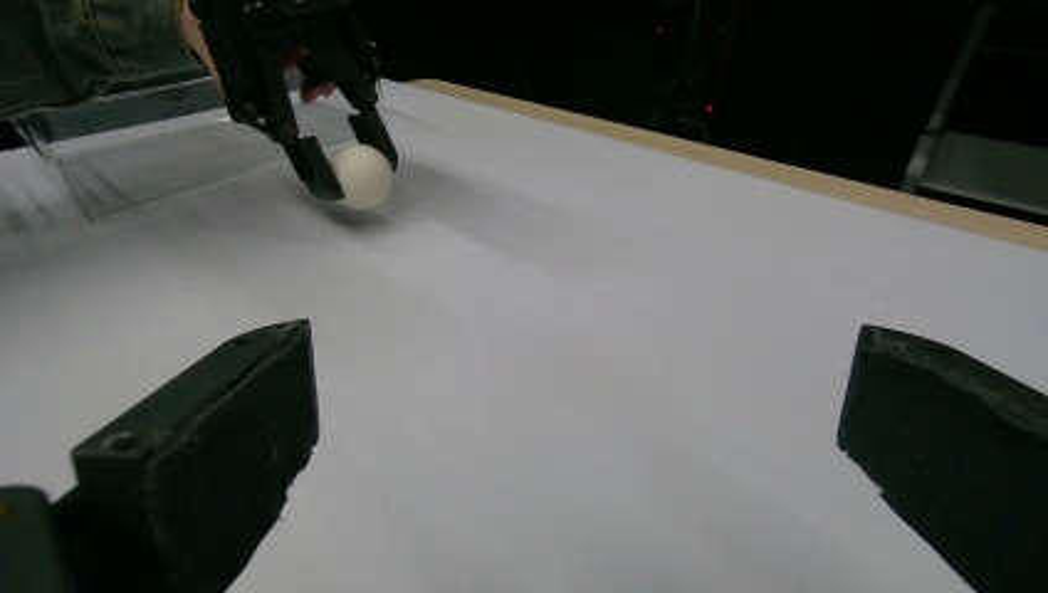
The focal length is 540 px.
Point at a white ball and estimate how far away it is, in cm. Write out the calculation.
Location: (362, 166)
Opposite edges: (354, 147), (375, 205)
Apparent size = sqrt((375 - 354)**2 + (205 - 147)**2) = 62 px
Physical size ~ 3.7 cm
Depth = focal length * physical size / apparent size = 540 * 3.7 / 62 = 32.2 cm
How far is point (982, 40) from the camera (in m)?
1.22
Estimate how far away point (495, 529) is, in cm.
18.0
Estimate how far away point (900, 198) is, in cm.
40.6
